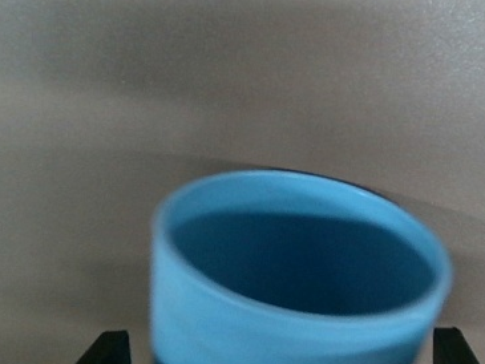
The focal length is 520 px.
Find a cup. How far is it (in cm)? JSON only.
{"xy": [300, 288], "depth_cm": 17.4}
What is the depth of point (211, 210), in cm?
16.0
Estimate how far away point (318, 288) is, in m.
0.173
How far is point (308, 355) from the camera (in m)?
0.117
